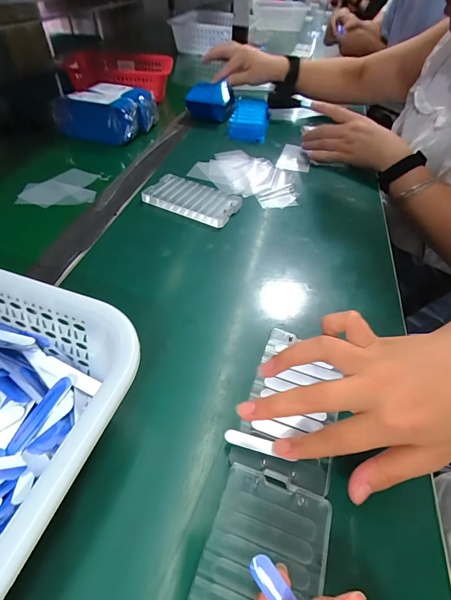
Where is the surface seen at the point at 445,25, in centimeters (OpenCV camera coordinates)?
(39.9, -50.0, 60.6)

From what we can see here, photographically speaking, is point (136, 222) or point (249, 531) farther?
point (136, 222)

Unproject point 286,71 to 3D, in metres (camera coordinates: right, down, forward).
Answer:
(0.126, -0.477, 0.694)

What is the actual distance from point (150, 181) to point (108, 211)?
0.267ft

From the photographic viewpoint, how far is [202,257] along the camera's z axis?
1.259 feet

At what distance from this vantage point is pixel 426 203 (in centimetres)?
49.2

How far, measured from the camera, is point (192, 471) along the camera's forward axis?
0.232 m

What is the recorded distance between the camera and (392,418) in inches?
7.58

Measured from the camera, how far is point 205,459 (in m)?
0.236

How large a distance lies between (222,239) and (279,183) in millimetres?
162

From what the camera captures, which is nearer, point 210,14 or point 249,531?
point 249,531

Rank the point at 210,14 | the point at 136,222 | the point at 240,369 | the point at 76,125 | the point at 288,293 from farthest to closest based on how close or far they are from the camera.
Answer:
the point at 210,14, the point at 76,125, the point at 136,222, the point at 288,293, the point at 240,369

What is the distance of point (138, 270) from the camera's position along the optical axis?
1.166 feet

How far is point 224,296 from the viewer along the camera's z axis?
347 millimetres

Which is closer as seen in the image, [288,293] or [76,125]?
[288,293]

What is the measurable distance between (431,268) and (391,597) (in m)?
0.560

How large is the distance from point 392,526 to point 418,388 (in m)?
0.094

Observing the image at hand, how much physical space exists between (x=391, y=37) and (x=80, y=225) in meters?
1.239

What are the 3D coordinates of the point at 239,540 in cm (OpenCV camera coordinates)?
(0.8, 14.2, 19.7)

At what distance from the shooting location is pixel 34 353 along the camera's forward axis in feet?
0.766

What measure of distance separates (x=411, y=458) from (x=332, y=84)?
0.818 m

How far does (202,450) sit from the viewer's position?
0.241 metres

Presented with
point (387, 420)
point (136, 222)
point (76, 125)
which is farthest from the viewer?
point (76, 125)
